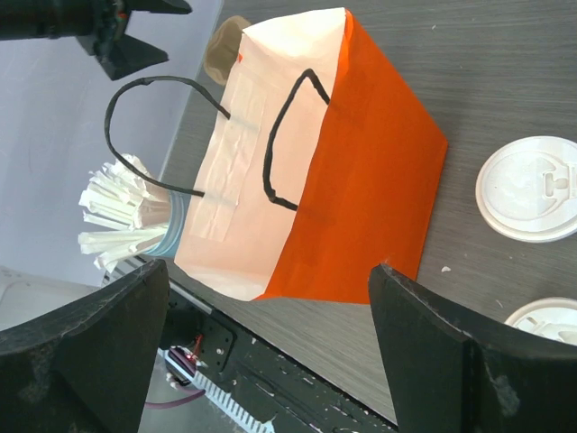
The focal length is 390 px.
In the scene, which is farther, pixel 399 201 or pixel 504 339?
pixel 399 201

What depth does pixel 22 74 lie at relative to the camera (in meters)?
0.63

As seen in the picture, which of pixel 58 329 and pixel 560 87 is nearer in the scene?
pixel 58 329

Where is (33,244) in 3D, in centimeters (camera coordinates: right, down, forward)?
(-48.8, 5.4, 72.6)

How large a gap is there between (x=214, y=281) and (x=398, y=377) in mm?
214

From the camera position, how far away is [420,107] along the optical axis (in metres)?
0.39

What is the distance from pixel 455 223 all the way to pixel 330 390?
0.27m

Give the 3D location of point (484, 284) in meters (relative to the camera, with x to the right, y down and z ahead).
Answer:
(0.217, 0.075, 0.435)

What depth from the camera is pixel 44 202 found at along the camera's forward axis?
2.360ft

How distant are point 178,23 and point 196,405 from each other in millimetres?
743

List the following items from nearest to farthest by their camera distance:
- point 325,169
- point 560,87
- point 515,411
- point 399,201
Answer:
point 515,411 < point 325,169 < point 399,201 < point 560,87

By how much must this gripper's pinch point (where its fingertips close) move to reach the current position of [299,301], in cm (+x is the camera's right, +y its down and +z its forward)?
(2.4, 10.4, 41.6)

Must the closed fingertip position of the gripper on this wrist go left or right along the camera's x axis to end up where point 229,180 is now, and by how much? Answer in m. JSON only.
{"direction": "left", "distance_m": 0.045}

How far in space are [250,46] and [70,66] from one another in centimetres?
51.1

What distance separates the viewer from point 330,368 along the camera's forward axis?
51.7 cm

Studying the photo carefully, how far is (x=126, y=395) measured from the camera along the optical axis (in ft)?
0.34

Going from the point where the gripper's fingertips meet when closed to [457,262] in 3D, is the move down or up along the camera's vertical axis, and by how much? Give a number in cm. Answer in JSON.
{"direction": "down", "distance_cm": 3.4}

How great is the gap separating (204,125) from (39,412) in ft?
2.46

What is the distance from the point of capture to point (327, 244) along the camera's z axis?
30.5cm

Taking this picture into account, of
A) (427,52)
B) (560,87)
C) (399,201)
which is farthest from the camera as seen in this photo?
(427,52)

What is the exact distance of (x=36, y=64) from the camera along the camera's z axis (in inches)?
25.40

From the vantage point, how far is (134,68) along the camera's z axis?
0.46 m

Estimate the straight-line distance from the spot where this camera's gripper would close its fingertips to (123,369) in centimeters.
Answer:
6.3

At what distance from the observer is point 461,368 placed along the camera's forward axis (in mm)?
77

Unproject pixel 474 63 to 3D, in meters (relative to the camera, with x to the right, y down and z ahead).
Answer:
(0.230, -0.189, 0.489)

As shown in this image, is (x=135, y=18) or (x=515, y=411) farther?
(x=135, y=18)

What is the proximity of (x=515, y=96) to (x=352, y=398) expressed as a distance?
413 mm
